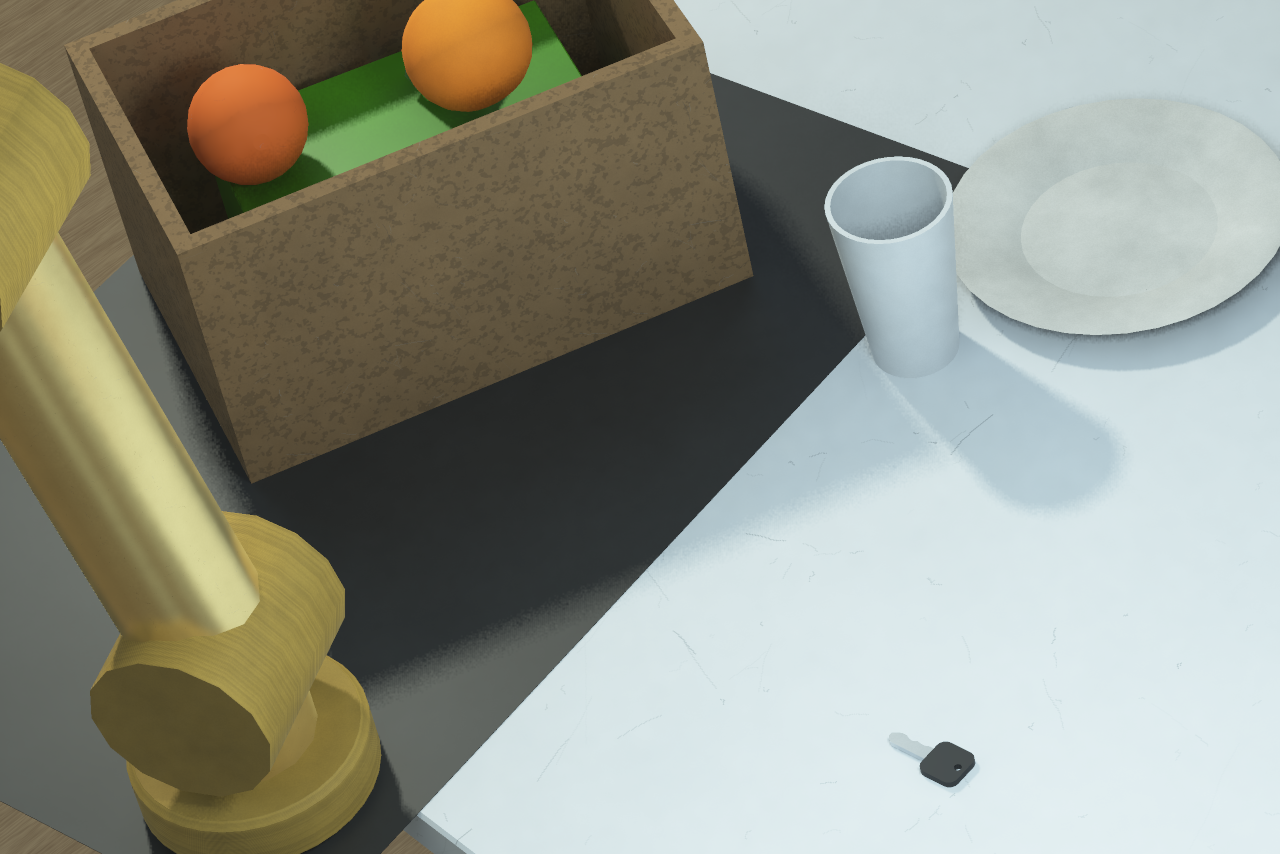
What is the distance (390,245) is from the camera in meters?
2.590

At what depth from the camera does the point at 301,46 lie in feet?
8.951

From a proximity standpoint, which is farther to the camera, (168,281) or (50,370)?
(168,281)

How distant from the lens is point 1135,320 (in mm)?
2607

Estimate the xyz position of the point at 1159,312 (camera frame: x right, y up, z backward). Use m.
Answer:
(0.277, 0.061, -2.609)

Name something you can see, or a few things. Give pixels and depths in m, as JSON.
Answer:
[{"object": "plate", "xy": [1117, 216], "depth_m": 2.681}]

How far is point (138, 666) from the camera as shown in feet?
7.788

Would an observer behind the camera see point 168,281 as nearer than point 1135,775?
No

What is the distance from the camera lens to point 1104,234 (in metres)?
2.673

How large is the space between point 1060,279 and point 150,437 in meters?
0.571

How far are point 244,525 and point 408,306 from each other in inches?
9.24

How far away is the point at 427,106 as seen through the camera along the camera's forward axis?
2.695 m

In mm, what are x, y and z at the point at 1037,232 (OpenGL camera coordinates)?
(218, 106, -2683)

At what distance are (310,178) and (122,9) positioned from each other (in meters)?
1.454

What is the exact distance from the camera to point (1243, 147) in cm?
268.9

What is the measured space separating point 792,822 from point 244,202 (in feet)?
1.627

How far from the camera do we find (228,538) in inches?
93.82
